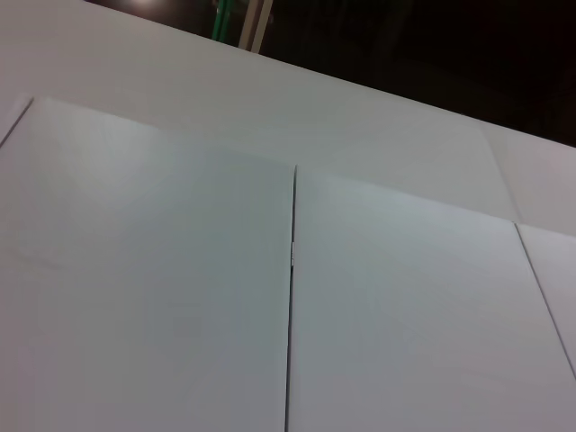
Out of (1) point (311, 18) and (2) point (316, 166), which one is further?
(1) point (311, 18)

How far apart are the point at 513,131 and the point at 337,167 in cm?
56.8

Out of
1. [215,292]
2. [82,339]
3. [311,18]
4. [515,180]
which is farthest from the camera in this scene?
[311,18]

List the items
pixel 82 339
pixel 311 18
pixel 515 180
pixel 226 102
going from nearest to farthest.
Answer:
1. pixel 82 339
2. pixel 226 102
3. pixel 515 180
4. pixel 311 18

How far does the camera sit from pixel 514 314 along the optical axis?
801 mm

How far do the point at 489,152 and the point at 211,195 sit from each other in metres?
0.666

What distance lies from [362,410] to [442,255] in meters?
0.328

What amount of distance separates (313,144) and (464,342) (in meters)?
0.420

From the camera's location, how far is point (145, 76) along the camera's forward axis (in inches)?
36.92

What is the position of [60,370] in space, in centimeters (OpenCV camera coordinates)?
(-22.2, 14.6, 52.3)

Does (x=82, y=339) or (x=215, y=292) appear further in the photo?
(x=215, y=292)

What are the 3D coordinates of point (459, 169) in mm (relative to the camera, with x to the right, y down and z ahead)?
(320, -93, 1061)

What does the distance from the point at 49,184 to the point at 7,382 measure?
27.2cm

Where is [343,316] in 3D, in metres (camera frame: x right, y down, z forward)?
(0.062, 0.125, 0.689)

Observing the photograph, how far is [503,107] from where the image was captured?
2.735 m

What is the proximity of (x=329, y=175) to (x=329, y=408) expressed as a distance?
1.368ft

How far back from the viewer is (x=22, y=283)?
576 mm

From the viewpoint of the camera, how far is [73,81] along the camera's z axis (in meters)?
0.857

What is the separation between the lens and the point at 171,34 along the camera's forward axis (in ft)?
3.522

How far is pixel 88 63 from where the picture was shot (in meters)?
0.909

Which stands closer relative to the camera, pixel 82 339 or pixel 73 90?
pixel 82 339

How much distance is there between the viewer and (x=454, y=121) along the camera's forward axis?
121.2 cm

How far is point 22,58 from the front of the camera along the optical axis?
0.858 m
